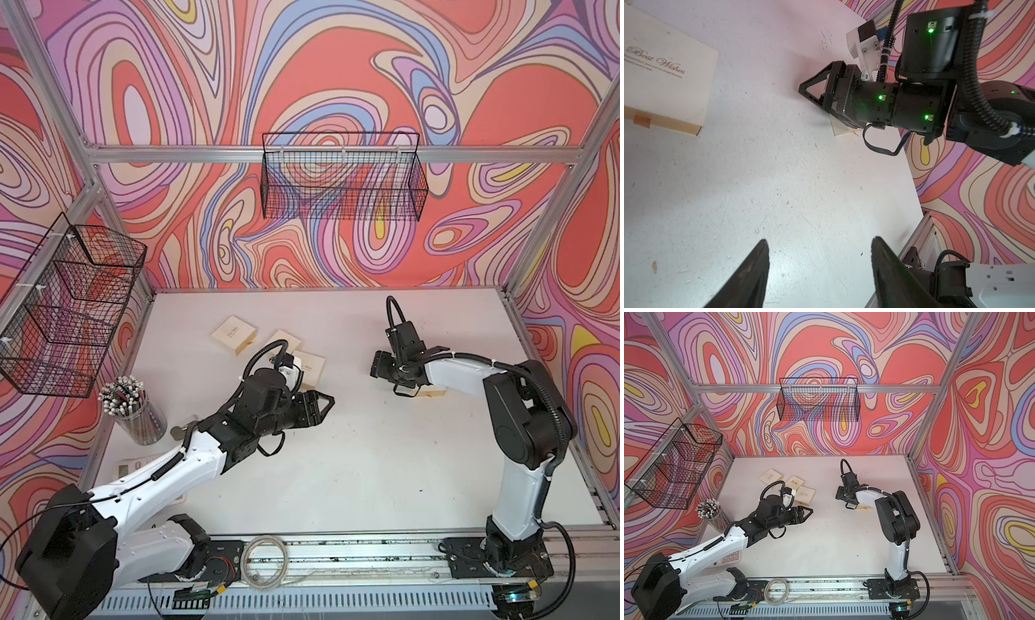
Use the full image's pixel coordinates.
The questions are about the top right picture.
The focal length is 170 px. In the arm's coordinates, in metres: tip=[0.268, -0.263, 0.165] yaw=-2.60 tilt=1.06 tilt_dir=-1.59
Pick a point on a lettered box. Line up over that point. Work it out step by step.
Lettered box: pixel (642, 67)
Where the gripper would land: (728, 234)
Gap right in the image ≈ -0.106 m
Gap up in the image ≈ 0.134 m
Image right, in the arm's axes = (cos(yaw), sin(yaw)) = (cos(-2.60), sin(-2.60)) = (-0.857, -0.516)
Image up, in the arm's axes = (-sin(yaw), cos(yaw)) = (0.516, -0.857)
Move = gap right * image right + gap up * image up = -0.106 * (-0.857, -0.516) + 0.134 * (0.516, -0.857) = (0.160, -0.060) m
Goal = tip + move = (0.268, -0.263) + (0.160, -0.060) = (0.428, -0.323) m
Length of the move = sqrt(0.160^2 + (-0.060)^2) = 0.171 m
Lined up before the move (within 0.02 m)? 0.171 >= 0.02, so no
